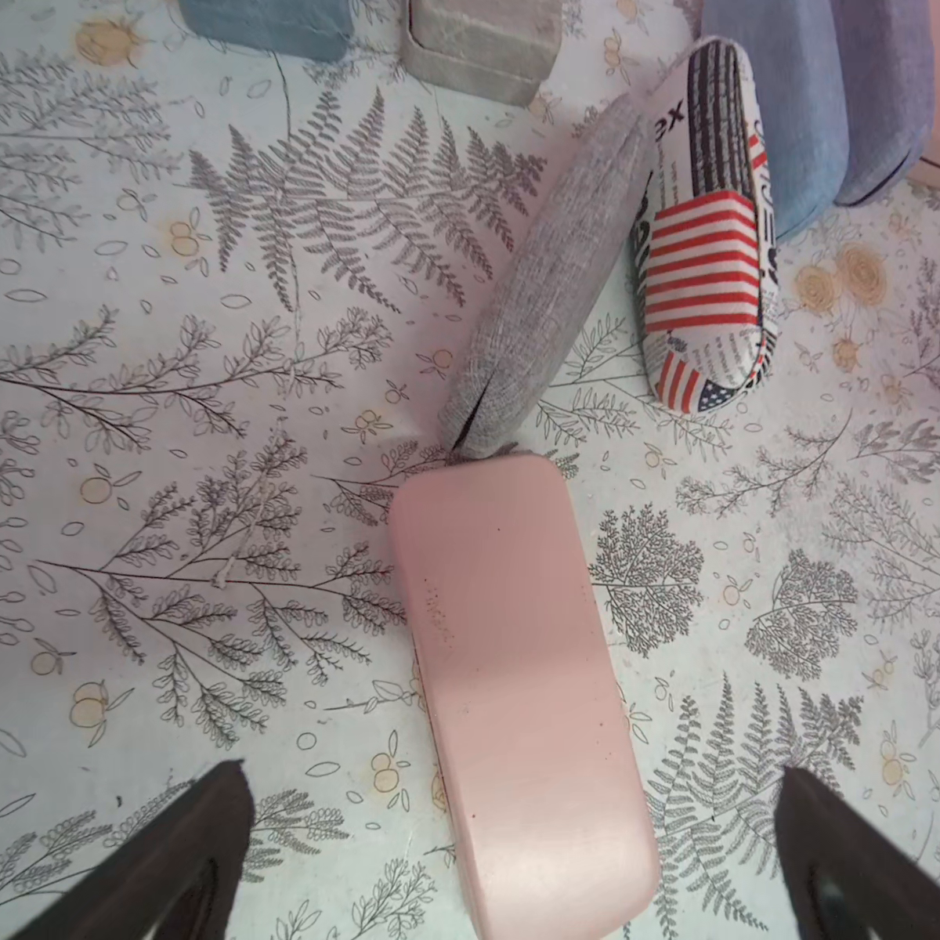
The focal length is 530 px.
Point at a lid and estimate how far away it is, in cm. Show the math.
Pixel: (500, 34)
Edge pixels: (414, 39), (560, 39)
Apparent span = 560 − 414 = 146 px
True span ≈ 6.4 cm
Depth = focal length × true span / apparent span = 530 × 6.4 / 146 = 23.2 cm
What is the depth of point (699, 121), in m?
0.229
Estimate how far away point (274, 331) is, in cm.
21.1
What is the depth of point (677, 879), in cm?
22.2
